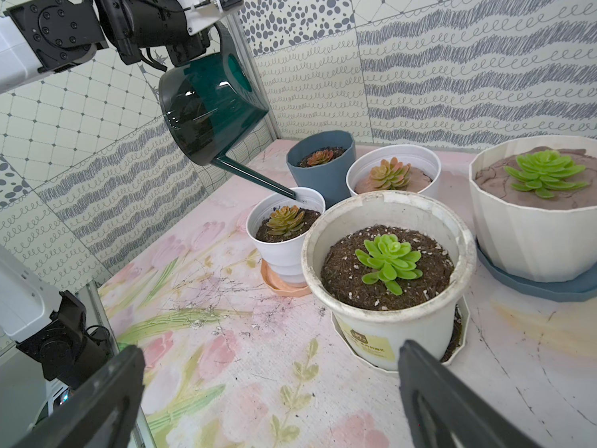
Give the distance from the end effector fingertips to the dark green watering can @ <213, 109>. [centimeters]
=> About 39.1 cm from the dark green watering can @ <213, 109>.
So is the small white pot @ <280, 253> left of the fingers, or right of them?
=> Confirmed: right.
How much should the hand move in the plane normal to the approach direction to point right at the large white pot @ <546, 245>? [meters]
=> The sideways and vertical offset from the gripper's axis to the large white pot @ <546, 245> is 0.293 m to the right and 0.076 m down.
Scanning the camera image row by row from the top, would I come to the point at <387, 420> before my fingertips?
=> No.
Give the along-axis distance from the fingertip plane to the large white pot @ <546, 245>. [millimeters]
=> 174 mm forward.
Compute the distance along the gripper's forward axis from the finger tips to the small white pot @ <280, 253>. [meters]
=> 0.249 m more.
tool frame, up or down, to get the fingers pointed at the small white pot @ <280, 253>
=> In gripper coordinates, pointing straight at the small white pot @ <280, 253> requires the gripper to move down.
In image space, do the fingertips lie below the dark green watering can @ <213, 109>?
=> Yes.
